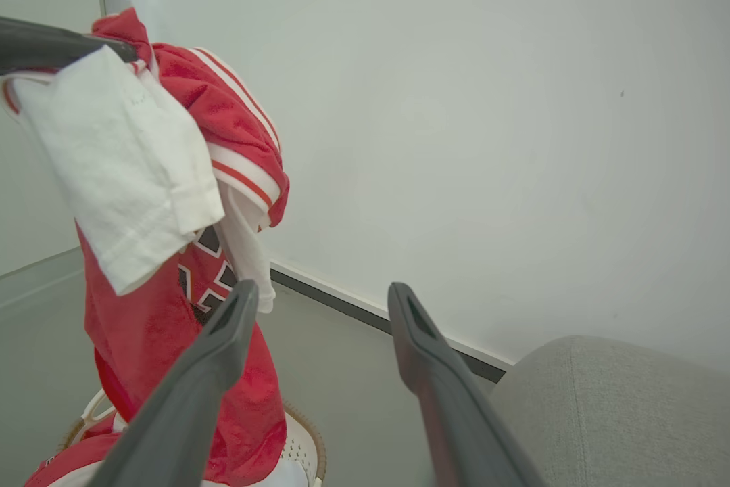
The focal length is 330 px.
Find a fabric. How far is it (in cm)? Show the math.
Pixel: (101, 113)
Endpoints: (62, 187), (188, 113)
Size in the image = √((188 − 62)² + (187 − 113)²) = 146 px
Physical size ≈ 5.8 cm
Depth = focal length × physical size / size in the image = 330 × 5.8 / 146 = 13.1 cm
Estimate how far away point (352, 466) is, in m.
0.562
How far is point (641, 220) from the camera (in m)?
0.500
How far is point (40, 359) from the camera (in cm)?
67.6
